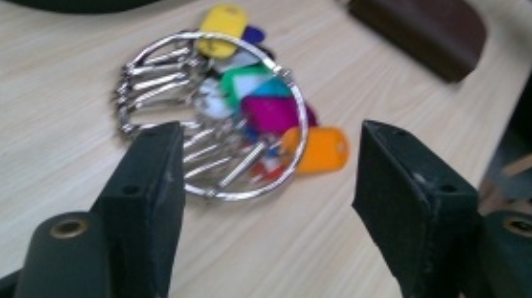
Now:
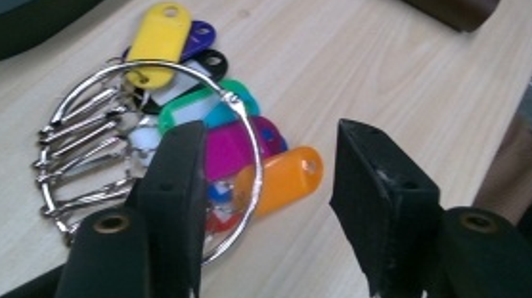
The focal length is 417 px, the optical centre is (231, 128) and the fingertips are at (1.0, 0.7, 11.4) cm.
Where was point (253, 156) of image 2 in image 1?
[299, 120]
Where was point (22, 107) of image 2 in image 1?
[105, 50]
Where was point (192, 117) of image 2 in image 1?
[248, 86]
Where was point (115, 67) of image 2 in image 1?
[188, 36]
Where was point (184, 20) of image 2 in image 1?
[242, 18]
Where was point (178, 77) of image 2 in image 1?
[238, 54]
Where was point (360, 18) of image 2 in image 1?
[372, 55]
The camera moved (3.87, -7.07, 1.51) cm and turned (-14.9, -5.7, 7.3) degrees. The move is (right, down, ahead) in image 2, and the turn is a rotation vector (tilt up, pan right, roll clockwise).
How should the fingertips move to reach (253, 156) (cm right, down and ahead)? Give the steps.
In image 1: (299, 120)
Lens distortion: small
Without the rotation = (299, 120) rotated by (14.9, 5.7, -7.3) degrees = (338, -5)
Shift in y = -5 - 156 = -161 px
Pixels from centre = -5 - 128 = -133 px
Depth = (focal length × move down - pixels from centre × move ahead) / shift = (417 × (-7.07) - (-133) × 1.51) / (-161) = (-2948.19 - (-200.83)) / (-161) = -2747.36 / (-161) = 17.1 cm
Right of the camera = (x - centre x) × depth / focal length = (253 - 231) × 17.1 / 417 = 0.9 cm
Down from the camera = (y - centre y) × depth / focal length = (156 - 128) × 17.1 / 417 = 1.1 cm
Offset = (right, down, depth) - fingertips = (0.9, 1.1, 17.1) - (1.0, 0.7, 11.4) = (-0.1, 0.4, 5.7) cm
Would closing now pinch that exact spot? no
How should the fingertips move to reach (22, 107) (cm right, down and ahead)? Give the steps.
In image 1: (105, 50)
Lens distortion: small
Without the rotation = (105, 50) rotated by (14.9, 5.7, -7.3) degrees = (124, -51)
Shift in y = -51 - 107 = -158 px
Pixels from centre = -51 - 128 = -179 px
Depth = (focal length × move down - pixels from centre × move ahead) / shift = (417 × (-7.07) - (-179) × 1.51) / (-158) = (-2948.19 - (-270.29)) / (-158) = -2677.9 / (-158) = 16.9 cm
Right of the camera = (x - centre x) × depth / focal length = (22 - 231) × 16.9 / 417 = -8.5 cm
Down from the camera = (y - centre y) × depth / focal length = (107 - 128) × 16.9 / 417 = -0.9 cm
Offset = (right, down, depth) - fingertips = (-8.5, -0.9, 16.9) - (1.0, 0.7, 11.4) = (-9.5, -1.6, 5.5) cm
Would closing now pinch that exact spot? no
